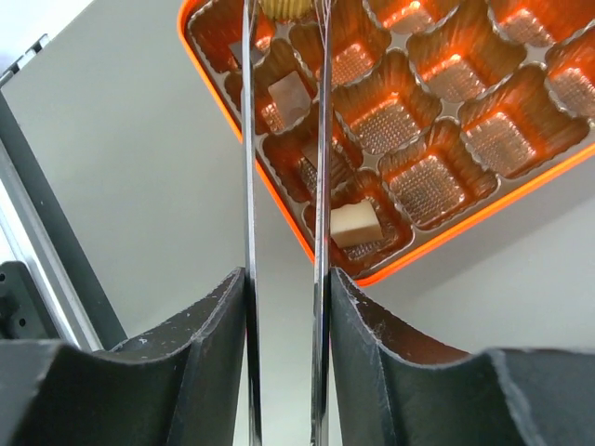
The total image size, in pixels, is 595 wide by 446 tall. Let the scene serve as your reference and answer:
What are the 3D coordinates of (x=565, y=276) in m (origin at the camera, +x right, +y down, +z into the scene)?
(0.144, 0.027, 0.193)

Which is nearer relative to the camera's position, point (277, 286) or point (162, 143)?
point (277, 286)

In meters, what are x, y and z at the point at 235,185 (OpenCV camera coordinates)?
(-0.042, -0.027, 0.246)

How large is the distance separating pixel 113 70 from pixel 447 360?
0.310m

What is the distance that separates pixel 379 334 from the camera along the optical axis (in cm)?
8.2

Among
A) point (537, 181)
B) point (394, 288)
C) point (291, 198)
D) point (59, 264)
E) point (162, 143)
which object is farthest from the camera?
point (59, 264)

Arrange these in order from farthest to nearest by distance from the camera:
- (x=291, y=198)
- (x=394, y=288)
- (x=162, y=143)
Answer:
1. (x=162, y=143)
2. (x=394, y=288)
3. (x=291, y=198)

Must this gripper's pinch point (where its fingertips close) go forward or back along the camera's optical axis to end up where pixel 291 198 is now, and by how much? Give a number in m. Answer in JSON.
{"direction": "forward", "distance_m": 0.035}

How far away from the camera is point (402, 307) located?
0.214m

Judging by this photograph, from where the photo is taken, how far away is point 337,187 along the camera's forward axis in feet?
0.632

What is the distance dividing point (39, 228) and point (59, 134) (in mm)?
79

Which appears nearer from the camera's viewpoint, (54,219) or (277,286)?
(277,286)

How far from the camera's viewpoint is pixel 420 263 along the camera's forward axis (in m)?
0.213

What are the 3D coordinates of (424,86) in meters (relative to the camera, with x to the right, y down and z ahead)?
(0.062, -0.068, 0.177)

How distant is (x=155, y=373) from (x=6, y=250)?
32.9cm

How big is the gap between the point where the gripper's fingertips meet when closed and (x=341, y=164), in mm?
80

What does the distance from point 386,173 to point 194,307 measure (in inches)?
5.41

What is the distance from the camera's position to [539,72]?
16.0 cm

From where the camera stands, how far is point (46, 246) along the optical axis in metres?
0.292

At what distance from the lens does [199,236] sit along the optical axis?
0.251 metres

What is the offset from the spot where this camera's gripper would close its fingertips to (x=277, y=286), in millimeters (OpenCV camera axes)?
(-9, 19, 85)

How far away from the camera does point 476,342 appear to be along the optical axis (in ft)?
0.662

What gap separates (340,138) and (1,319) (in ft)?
0.948

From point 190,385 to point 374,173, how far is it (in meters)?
0.134

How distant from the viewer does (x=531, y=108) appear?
17.9 cm

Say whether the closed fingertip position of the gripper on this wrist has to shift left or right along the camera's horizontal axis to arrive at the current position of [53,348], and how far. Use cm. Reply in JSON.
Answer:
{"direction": "left", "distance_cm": 1.9}

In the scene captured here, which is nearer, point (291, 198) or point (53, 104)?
point (291, 198)
